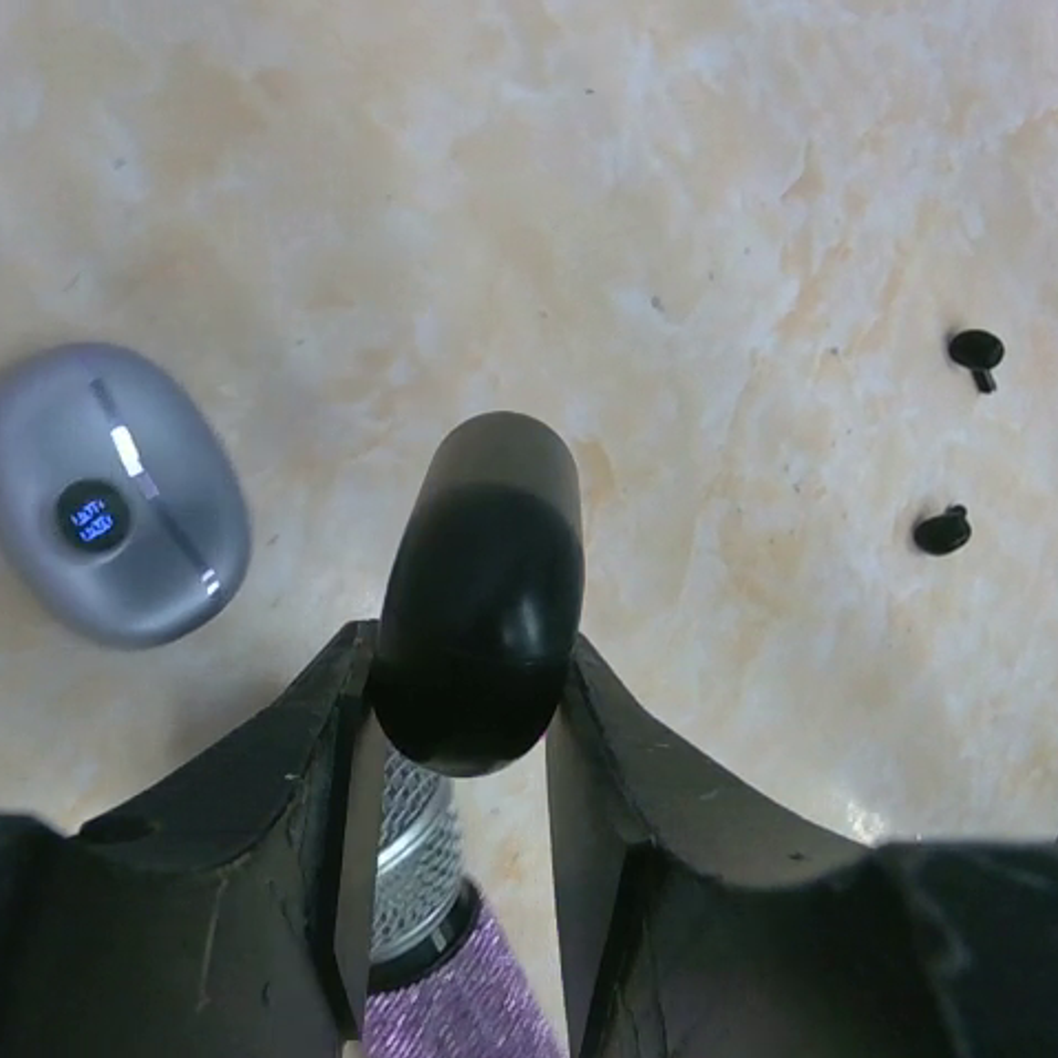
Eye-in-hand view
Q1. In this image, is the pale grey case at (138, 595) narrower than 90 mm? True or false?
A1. True

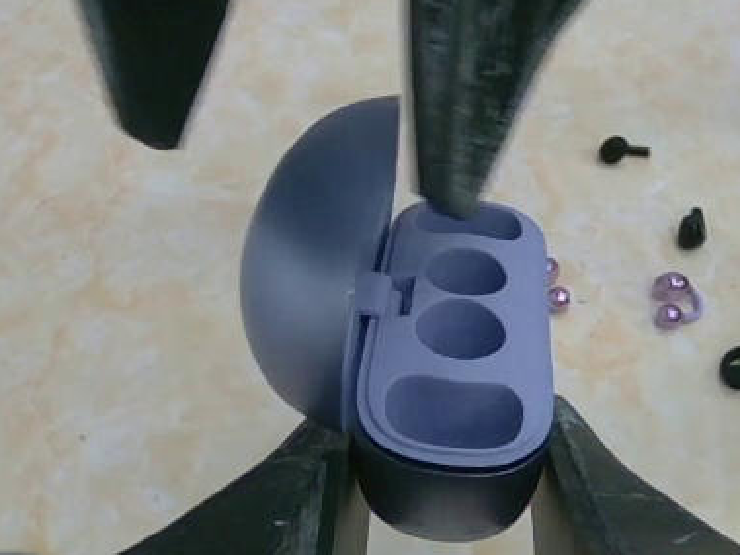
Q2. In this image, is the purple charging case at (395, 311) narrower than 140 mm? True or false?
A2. True

